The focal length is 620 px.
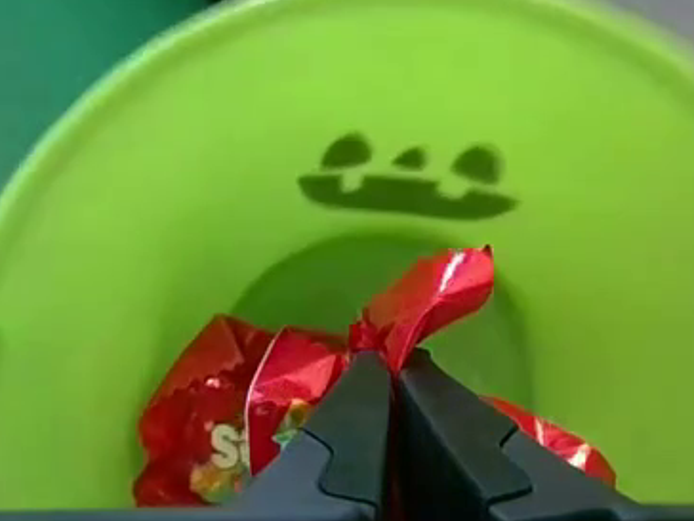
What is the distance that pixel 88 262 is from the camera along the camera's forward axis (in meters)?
0.11

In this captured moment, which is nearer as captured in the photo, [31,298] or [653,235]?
[31,298]

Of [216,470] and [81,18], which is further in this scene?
[81,18]

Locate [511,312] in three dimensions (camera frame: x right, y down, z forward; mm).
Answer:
(53, 17, 198)

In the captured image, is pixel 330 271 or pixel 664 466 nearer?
pixel 664 466

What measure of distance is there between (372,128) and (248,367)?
0.218 ft

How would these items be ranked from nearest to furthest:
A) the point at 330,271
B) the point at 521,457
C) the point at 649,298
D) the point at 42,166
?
the point at 521,457 < the point at 42,166 < the point at 649,298 < the point at 330,271

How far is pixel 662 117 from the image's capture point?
110 millimetres

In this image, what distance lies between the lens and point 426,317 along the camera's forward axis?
10.2 cm

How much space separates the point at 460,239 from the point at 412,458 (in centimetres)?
11.4

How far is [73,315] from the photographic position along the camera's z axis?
0.11 meters

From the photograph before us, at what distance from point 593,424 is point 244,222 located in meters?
0.11

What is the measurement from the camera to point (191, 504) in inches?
5.65

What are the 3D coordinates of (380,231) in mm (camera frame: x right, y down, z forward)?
(11, -9, 198)

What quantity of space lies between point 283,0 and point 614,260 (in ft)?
0.31

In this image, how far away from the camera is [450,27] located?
0.11m

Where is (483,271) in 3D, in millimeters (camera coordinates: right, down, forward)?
(23, 2, 106)

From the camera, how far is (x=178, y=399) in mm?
150

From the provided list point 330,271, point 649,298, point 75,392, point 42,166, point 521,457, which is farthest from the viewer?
point 330,271

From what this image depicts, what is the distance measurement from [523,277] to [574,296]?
0.02 meters

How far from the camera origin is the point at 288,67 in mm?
115

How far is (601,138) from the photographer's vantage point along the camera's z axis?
12.2 cm

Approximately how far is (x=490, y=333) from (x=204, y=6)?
0.16m
